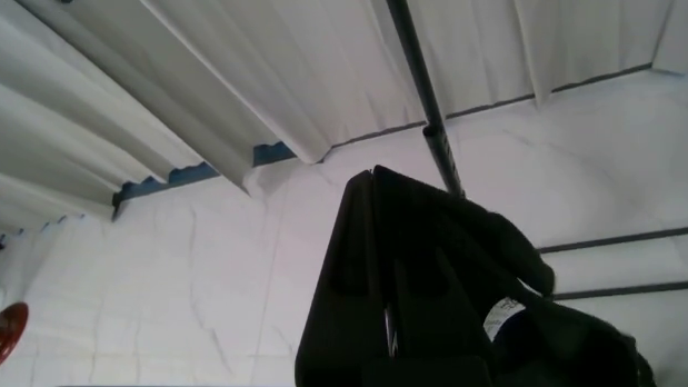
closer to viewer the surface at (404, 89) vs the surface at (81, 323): the surface at (404, 89)
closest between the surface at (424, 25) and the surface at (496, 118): the surface at (424, 25)
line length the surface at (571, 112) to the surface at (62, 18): 1.6 m
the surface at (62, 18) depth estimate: 0.9 m
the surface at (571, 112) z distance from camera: 1.3 m
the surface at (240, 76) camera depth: 1.1 m
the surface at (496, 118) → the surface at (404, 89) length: 0.4 m
